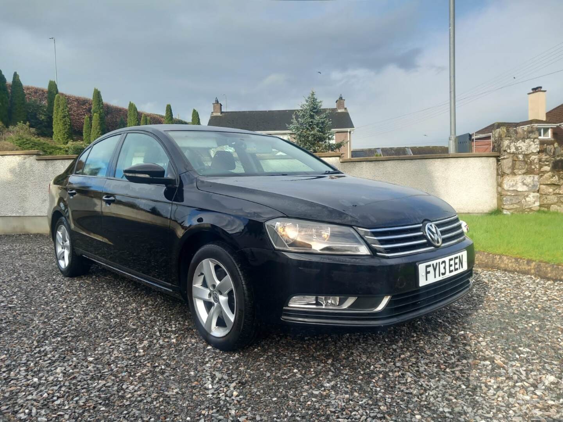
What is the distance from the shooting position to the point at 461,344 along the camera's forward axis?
298 centimetres

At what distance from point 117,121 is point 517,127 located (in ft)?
121

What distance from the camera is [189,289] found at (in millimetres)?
3053

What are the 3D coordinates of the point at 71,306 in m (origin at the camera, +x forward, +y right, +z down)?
(3.95, -1.89, 0.85)

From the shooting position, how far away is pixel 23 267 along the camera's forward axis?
5664 millimetres

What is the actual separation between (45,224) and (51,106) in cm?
2903

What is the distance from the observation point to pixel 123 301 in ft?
13.3

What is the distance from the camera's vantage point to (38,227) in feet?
28.6

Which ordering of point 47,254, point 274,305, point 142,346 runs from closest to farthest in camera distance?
1. point 274,305
2. point 142,346
3. point 47,254

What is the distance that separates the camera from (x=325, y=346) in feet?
9.73

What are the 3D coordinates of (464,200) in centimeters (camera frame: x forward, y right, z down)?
(839, 349, -20)

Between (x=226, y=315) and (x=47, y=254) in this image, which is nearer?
(x=226, y=315)

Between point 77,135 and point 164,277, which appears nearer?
point 164,277

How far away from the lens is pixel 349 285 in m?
2.42

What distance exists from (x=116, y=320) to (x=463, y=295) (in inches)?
105

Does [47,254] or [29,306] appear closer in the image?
[29,306]

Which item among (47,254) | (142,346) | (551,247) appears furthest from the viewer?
(47,254)

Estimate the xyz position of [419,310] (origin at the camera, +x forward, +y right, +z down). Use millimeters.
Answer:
(2635, 827, 598)

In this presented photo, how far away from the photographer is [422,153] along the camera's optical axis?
5778 centimetres

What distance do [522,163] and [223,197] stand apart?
6.98 metres

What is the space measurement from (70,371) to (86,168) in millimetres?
2606

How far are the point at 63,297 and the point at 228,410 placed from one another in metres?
2.73

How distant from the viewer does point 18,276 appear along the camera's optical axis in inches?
203
